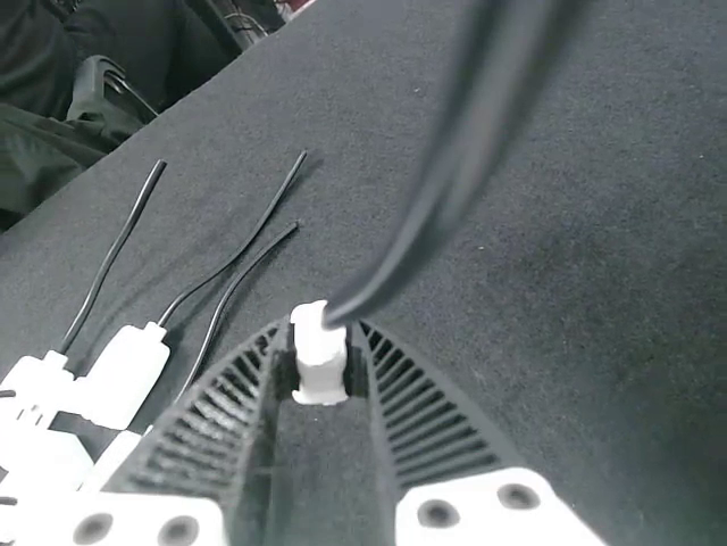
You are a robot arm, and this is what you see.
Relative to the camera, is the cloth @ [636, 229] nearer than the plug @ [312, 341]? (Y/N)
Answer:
N.
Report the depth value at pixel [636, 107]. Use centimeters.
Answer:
Its depth is about 23.3 centimeters.
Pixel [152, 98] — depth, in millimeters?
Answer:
The depth is 866 millimeters.
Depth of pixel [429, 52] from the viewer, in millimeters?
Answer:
I'd estimate 302 millimeters.
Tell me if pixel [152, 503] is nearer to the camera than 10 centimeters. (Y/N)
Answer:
Y.
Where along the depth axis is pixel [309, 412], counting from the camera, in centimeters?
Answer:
Roughly 23.6 centimeters.
